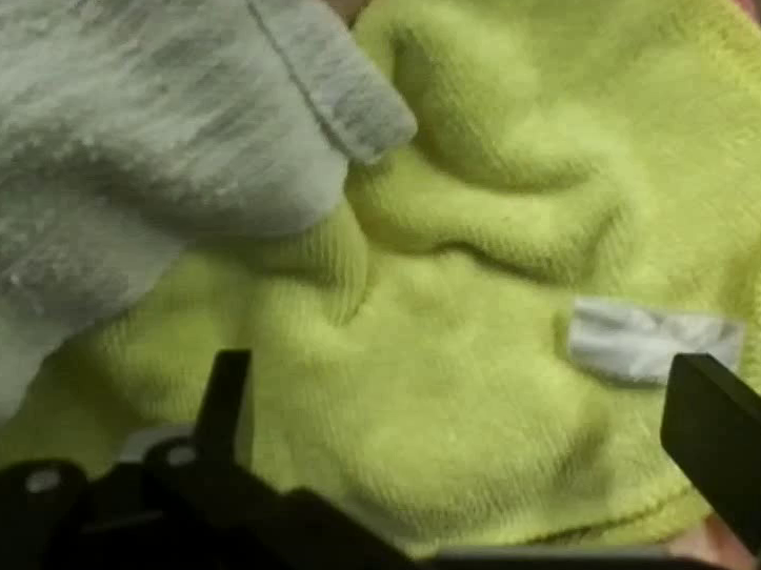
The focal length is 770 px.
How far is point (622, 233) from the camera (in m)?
0.175
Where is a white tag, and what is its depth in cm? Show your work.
Pixel: (635, 337)
Edge pixels: (566, 332), (737, 361)
Size in pixels = √((737 - 566)² + (361 - 332)²) = 173 px
True size ≈ 3.8 cm
Distance from the camera = focal length · true size / size in pixels = 770 · 3.8 / 173 = 16.9 cm
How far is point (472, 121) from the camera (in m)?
0.174
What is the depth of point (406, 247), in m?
0.183
